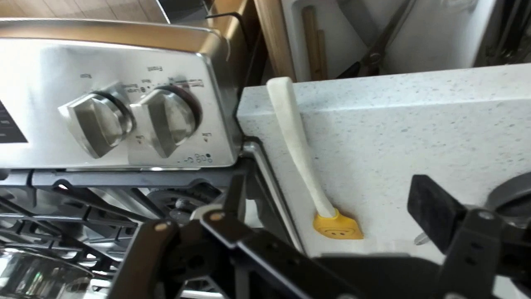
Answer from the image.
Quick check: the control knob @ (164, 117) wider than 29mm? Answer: Yes
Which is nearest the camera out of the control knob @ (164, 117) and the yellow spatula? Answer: The control knob
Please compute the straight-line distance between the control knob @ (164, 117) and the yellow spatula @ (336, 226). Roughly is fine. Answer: Approximately 268mm
